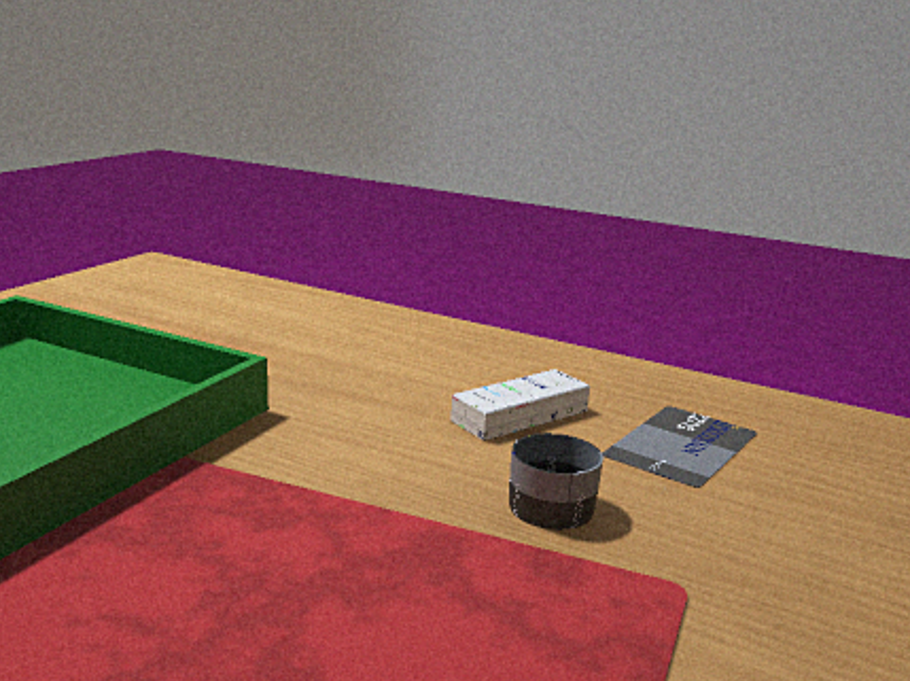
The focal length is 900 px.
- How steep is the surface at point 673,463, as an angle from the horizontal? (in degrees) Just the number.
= 0
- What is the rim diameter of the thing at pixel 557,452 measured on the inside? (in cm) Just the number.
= 3.9
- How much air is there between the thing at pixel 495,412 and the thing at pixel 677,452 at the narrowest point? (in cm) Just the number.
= 3.2
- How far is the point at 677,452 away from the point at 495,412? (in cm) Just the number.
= 9.9
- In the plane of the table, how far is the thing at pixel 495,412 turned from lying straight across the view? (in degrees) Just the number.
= 37
